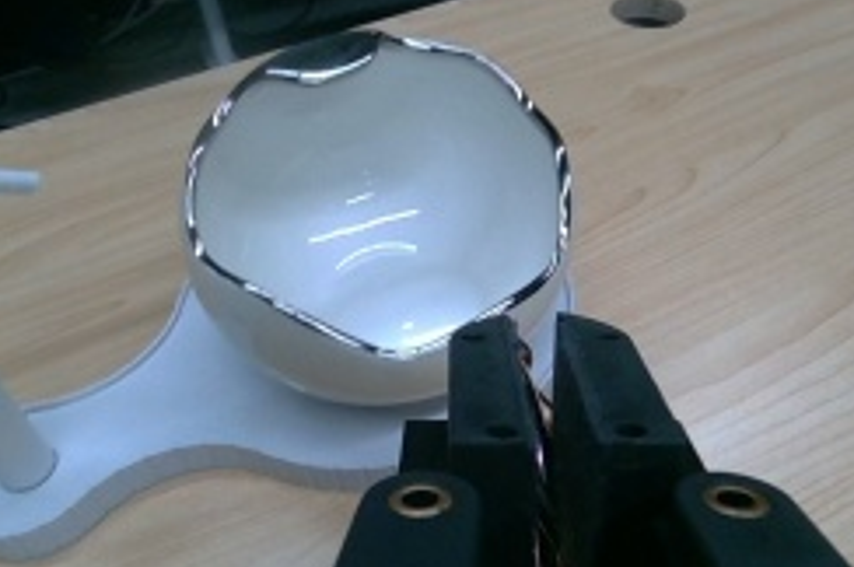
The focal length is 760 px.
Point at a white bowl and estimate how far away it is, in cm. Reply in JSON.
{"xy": [379, 180], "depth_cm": 32.5}
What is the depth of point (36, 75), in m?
1.731
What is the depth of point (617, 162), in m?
0.402
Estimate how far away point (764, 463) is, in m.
0.281
